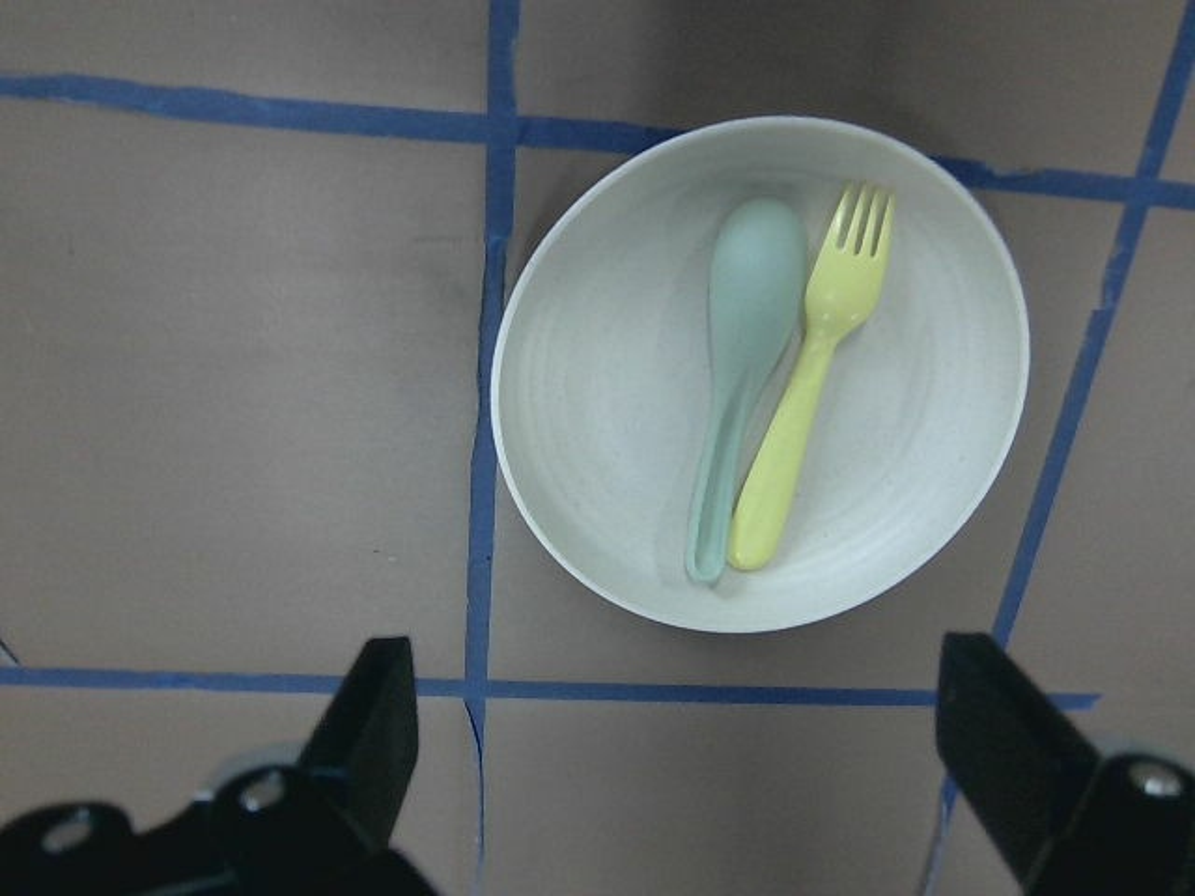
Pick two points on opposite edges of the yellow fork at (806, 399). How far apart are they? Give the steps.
Actual span ~ 15.6 cm
Edges: (750, 570), (877, 188)
Span in the image = sqrt((877 - 750)**2 + (570 - 188)**2) = 403 px
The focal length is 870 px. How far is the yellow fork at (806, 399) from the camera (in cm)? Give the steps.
Depth = focal length * actual span / span in the image = 870 * 15.6 / 403 = 33.7 cm
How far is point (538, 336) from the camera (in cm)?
32.5
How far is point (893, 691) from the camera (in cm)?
41.3
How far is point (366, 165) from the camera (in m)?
0.299
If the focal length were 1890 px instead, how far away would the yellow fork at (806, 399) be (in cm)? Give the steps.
Depth = focal length * actual span / span in the image = 1890 * 15.6 / 403 = 73.2 cm
